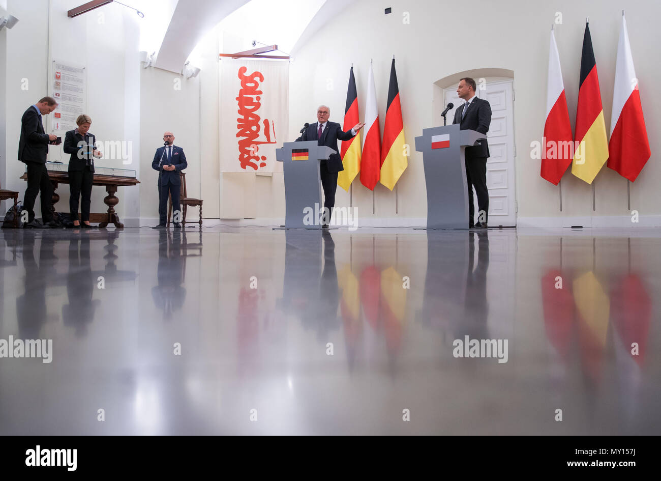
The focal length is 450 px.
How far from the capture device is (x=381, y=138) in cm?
645

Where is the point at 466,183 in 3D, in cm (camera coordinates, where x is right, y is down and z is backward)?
(105, -44, -347)

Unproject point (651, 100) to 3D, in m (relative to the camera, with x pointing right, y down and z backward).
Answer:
(3.50, -1.53, -4.89)

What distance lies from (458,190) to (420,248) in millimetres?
2228

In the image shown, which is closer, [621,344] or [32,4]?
[621,344]

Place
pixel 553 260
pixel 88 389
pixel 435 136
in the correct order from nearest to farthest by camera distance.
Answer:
1. pixel 88 389
2. pixel 553 260
3. pixel 435 136

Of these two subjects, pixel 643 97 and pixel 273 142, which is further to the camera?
pixel 273 142

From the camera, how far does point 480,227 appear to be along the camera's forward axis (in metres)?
4.09

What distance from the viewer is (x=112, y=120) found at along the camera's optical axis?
6.29 metres

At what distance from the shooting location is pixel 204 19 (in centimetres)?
571

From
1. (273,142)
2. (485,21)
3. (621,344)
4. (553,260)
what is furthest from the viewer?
(273,142)

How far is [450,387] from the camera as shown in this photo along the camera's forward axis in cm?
23

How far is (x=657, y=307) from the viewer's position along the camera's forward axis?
1.46 ft

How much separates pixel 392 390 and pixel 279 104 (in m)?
7.05

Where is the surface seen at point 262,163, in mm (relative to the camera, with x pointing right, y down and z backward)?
(-1055, -1192, -6918)

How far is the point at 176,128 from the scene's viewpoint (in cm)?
678

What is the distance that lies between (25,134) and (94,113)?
179 centimetres

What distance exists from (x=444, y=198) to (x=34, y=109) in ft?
13.3

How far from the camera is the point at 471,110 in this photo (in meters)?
3.79

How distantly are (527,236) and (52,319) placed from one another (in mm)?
2462

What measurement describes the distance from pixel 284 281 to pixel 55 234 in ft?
9.17

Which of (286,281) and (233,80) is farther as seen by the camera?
(233,80)

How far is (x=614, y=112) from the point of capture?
194 inches
